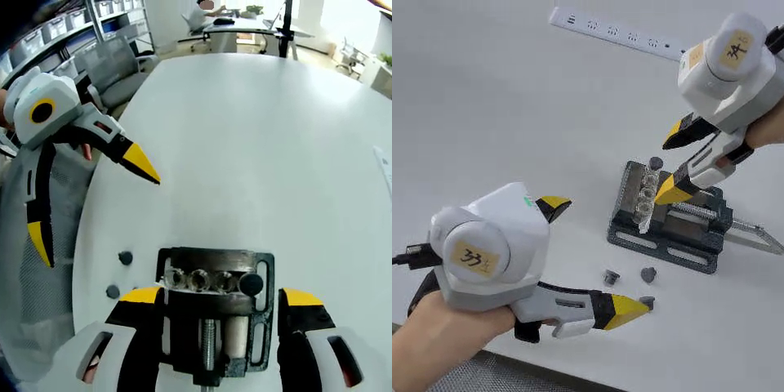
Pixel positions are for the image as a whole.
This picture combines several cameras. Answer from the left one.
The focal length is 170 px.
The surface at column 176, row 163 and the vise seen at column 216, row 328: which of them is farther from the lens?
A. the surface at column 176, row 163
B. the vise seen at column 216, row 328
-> A
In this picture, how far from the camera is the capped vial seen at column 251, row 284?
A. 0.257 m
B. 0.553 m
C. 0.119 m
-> C
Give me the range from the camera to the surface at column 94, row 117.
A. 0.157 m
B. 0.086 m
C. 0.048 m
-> A
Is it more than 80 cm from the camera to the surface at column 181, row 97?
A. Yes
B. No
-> B
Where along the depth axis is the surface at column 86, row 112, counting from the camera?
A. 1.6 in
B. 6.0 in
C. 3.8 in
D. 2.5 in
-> B
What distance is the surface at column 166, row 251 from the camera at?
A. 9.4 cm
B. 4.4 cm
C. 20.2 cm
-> C
